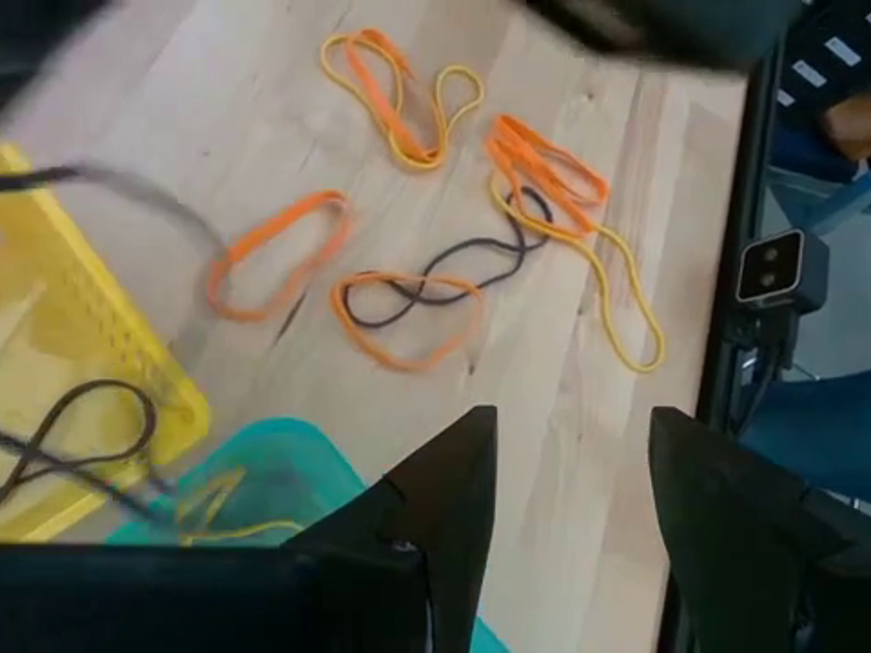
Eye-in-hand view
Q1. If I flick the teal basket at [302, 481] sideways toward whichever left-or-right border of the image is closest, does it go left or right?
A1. left

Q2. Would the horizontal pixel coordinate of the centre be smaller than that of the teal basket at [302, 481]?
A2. no

